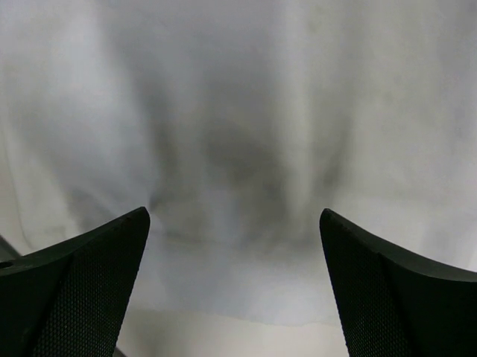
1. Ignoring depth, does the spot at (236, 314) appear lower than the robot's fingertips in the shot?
Yes.
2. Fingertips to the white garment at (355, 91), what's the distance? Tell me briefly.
Approximately 82 millimetres.
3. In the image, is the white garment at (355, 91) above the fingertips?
Yes.
